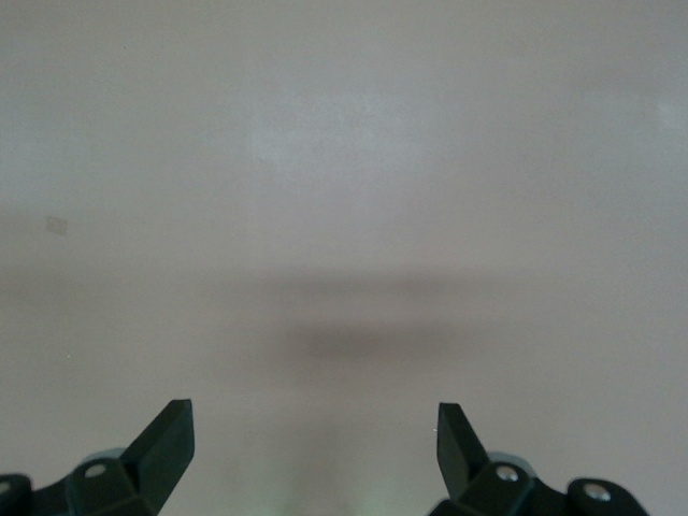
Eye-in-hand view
Query: How far does point 327,339 lie from the point of view of this shot? Report lengths in mm. Answer in a sentence.
Result: Point 327,339 has a depth from the camera of 607 mm.
Query: Point 34,429 and point 542,45: which of them is farther from the lens? Answer in a sentence.
Result: Ranking point 34,429 and point 542,45 by depth, the farther comes out as point 34,429.
Query: Estimate the distance between the camera and point 316,140. Report lengths in mm. Answer in a sentence.
Result: Point 316,140 is at a depth of 563 mm.
Query: What's the distance from my viewpoint to point 416,410? Report lengths in mm. Answer in a sentence.
Result: The estimated depth of point 416,410 from the camera is 625 mm.
Query: Along the viewing direction, how far away is point 246,395? Report lengths in mm. Answer in a sentence.
Result: Judging by eye, point 246,395 is 622 mm from the camera.
